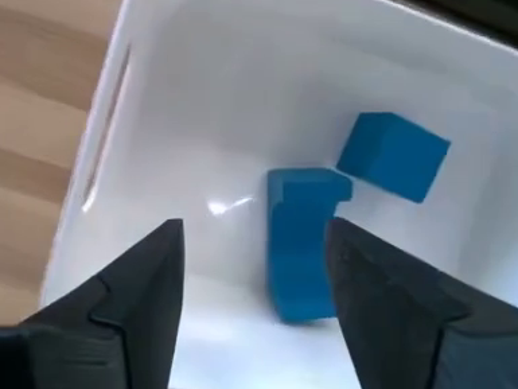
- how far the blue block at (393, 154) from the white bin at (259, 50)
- 2.9 inches
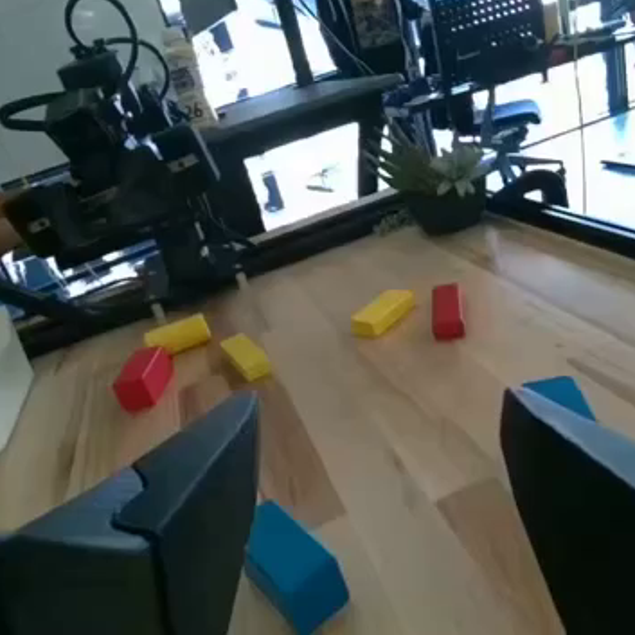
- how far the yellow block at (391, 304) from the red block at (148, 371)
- 8.8 inches
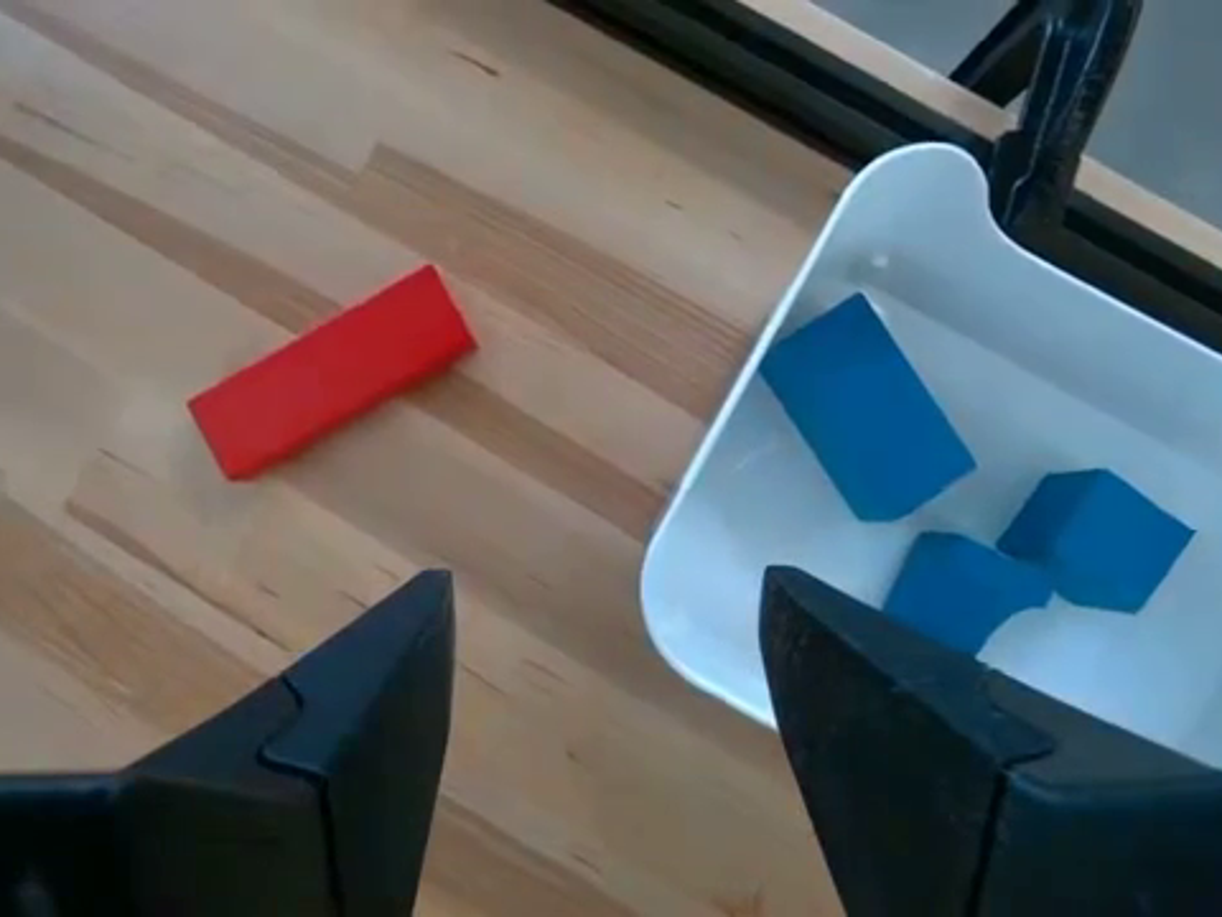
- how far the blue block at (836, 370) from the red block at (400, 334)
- 5.2 inches
